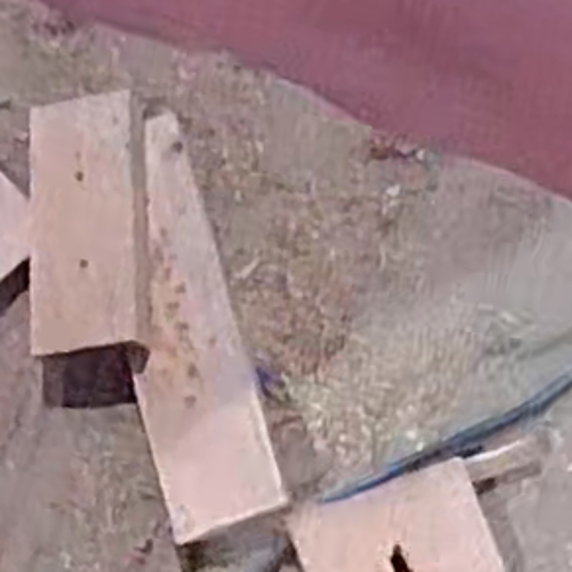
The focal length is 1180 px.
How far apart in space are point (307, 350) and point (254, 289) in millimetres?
41

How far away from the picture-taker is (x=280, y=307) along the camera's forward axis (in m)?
0.572

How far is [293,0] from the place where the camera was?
0.235 m

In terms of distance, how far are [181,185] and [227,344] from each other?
87 mm

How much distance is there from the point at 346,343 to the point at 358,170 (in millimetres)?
91

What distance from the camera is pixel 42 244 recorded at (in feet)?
1.875

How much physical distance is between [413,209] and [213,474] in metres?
0.168

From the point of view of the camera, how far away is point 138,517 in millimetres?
542

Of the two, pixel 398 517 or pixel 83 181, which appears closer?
pixel 398 517

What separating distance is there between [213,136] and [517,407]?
205 millimetres

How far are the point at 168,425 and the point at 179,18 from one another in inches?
13.18

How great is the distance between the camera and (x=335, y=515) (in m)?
0.524

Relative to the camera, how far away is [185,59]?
60.9 cm

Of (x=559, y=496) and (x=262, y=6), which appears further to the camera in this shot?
(x=559, y=496)

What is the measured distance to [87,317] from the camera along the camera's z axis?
0.565 meters

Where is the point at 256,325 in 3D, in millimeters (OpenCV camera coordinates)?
(-14, 19, 569)

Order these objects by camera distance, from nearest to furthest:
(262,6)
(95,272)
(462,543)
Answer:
1. (262,6)
2. (462,543)
3. (95,272)

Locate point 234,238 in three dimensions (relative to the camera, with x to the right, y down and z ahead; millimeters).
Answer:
(-25, -23, 591)

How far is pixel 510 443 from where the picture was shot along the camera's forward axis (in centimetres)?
54.3

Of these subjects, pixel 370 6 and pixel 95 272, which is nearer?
pixel 370 6

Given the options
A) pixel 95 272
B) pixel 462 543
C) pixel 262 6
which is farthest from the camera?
pixel 95 272

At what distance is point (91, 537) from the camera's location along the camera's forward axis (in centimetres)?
54.1

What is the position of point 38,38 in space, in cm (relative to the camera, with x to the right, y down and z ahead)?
(-12.6, -12.6, 62.2)
